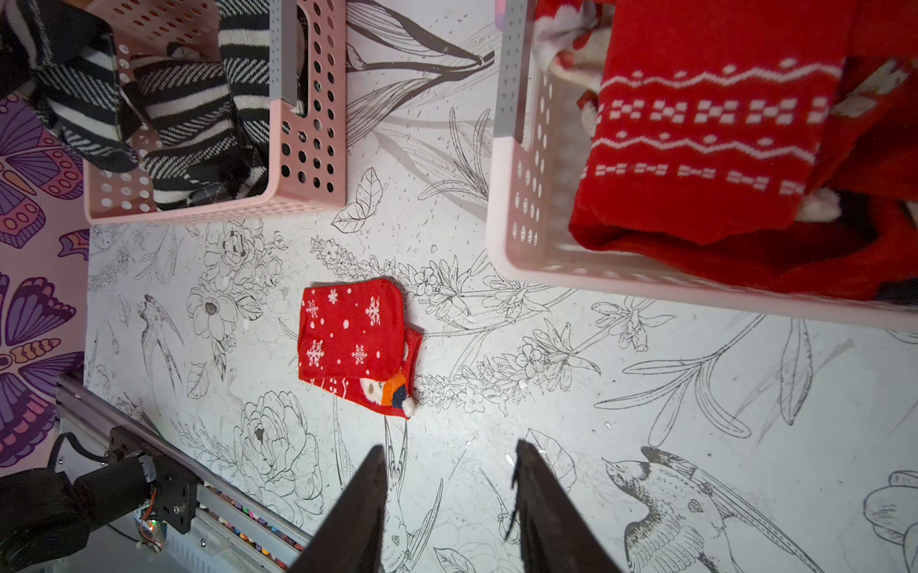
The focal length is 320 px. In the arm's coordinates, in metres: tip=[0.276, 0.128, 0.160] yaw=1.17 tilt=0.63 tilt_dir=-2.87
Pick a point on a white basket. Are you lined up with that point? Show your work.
White basket: at (540, 153)
Where the gripper would land, going straight down: (538, 359)
Error right in the picture ~ 0.007 m
Error up in the picture ~ 0.126 m
Picture right, in the arm's axes = (cos(yaw), sin(yaw)) = (cos(1.17), sin(1.17)) = (0.390, 0.921)
Picture up, in the arm's axes = (-sin(yaw), cos(yaw)) = (-0.921, 0.390)
Move = error right * picture right + error up * picture up = 0.007 * (0.390, 0.921) + 0.126 * (-0.921, 0.390) = (-0.113, 0.056) m
Goal = tip + move = (0.276, 0.128) + (-0.113, 0.056) = (0.163, 0.184) m
Length of the move = sqrt((-0.113)**2 + 0.056**2) = 0.126 m
Lined up (within 0.02 m)? 0.126 >= 0.02, so no
